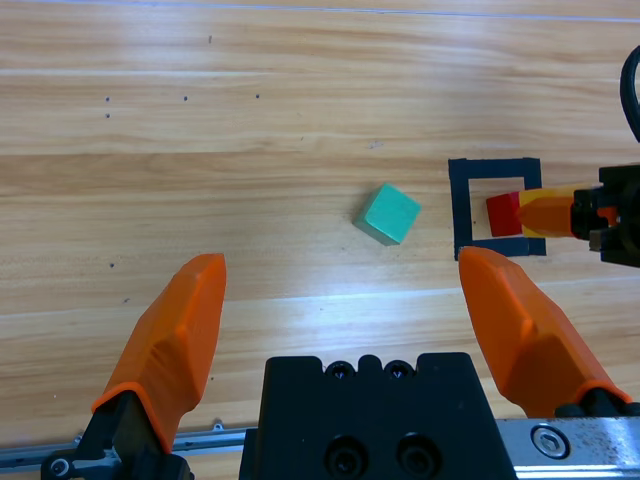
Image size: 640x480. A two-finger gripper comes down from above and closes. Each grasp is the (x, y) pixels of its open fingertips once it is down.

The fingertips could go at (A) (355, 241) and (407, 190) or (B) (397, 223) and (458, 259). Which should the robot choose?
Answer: A

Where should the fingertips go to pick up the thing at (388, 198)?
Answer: [[354, 199], [410, 234]]

